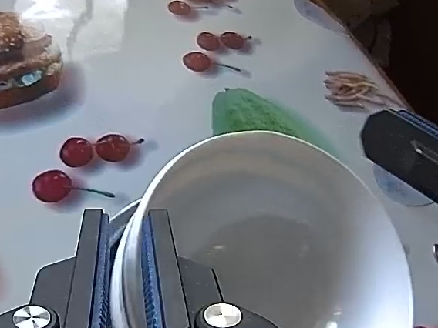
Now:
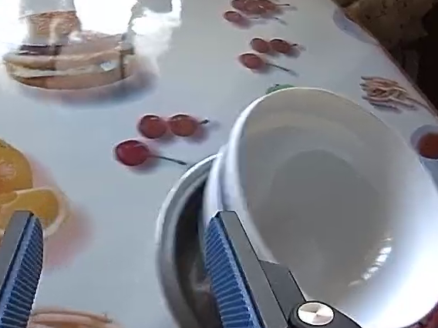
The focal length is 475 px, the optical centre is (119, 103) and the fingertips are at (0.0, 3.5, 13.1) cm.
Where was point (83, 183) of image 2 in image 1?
out of view
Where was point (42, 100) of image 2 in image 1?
out of view
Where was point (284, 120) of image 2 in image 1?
[233, 163]
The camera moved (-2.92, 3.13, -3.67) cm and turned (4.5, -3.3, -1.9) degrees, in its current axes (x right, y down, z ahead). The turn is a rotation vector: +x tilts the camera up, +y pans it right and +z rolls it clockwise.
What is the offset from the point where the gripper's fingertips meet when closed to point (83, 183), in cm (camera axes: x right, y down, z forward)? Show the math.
Match in image 1: out of view, so can't triangulate
Depth ≈ 24.9 cm
Right of the camera = (x - centre x) × depth / focal length = (83 - 119) × 24.9 / 475 = -1.9 cm
Down from the camera = (y - centre y) × depth / focal length = (183 - 103) × 24.9 / 475 = 4.2 cm
From the fingertips = (right, down, depth) - fingertips = (-1.9, 4.2, 24.9) - (0.0, 3.5, 13.1) = (-1.9, 0.7, 11.8) cm
Is that point where the fingertips would close? no
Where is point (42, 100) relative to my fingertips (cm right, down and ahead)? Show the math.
Match in image 1: out of view, so can't triangulate
Depth ≈ 28.5 cm
Right of the camera = (x - centre x) × depth / focal length = (42 - 119) × 28.5 / 475 = -4.6 cm
Down from the camera = (y - centre y) × depth / focal length = (100 - 103) × 28.5 / 475 = -0.2 cm
From the fingertips = (right, down, depth) - fingertips = (-4.6, -0.2, 28.5) - (0.0, 3.5, 13.1) = (-4.6, -3.7, 15.4) cm
Is that point where the fingertips would close? no
